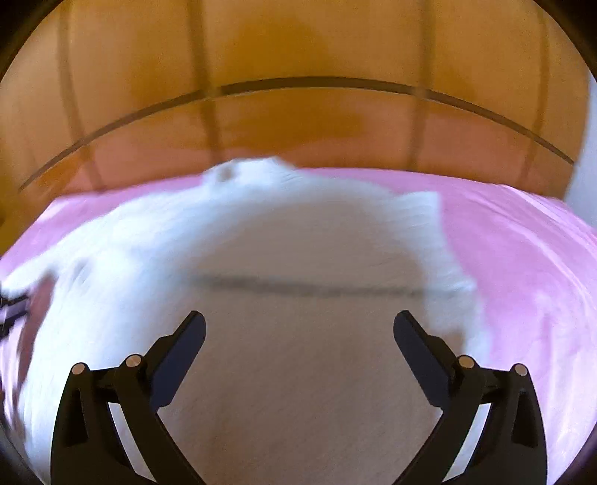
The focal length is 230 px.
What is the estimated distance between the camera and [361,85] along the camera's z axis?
0.305 metres

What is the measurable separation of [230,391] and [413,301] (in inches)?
5.60

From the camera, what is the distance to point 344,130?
359mm

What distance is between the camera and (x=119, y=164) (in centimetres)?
38.3

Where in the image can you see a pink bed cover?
(522,254)

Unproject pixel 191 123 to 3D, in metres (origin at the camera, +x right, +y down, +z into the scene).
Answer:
(-0.193, -0.227, 0.347)

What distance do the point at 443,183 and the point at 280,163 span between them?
0.952 feet

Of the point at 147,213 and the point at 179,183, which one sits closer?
the point at 147,213

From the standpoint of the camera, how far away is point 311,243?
0.654ft

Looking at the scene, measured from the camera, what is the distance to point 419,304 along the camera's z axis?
0.151m

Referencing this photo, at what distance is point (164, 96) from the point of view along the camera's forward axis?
12.08 inches

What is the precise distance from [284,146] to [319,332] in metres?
0.335

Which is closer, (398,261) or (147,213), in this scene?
(398,261)

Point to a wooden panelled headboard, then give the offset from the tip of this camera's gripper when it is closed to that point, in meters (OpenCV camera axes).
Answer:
[299, 123], offset (0.004, -0.247, 0.225)

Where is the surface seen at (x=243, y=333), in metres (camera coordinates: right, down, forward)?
(-0.035, 0.059, 0.144)

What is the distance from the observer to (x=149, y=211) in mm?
237

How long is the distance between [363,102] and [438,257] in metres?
0.296

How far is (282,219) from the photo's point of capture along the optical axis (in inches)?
8.83

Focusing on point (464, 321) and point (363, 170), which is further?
point (363, 170)

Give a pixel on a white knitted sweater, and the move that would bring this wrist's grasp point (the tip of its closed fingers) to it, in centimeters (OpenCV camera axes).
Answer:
(284,261), offset (-1.1, -2.4, 5.6)
